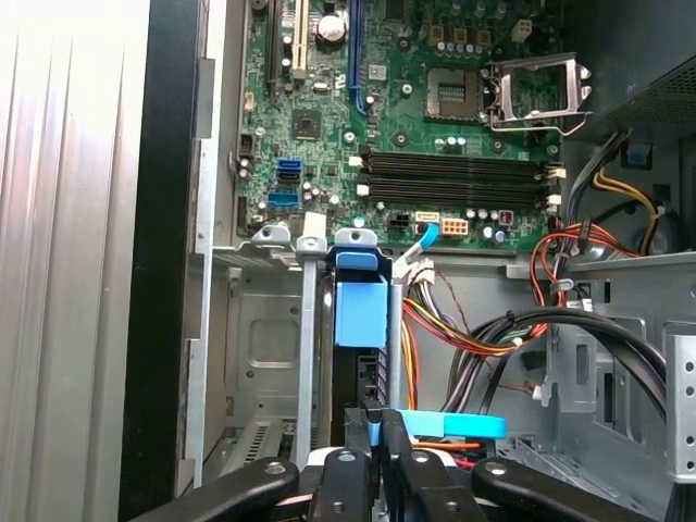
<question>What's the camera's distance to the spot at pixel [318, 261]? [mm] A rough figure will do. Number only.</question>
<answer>181</answer>
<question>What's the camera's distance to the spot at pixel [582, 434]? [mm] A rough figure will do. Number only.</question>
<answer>294</answer>
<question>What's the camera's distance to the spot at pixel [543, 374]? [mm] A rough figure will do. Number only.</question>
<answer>336</answer>
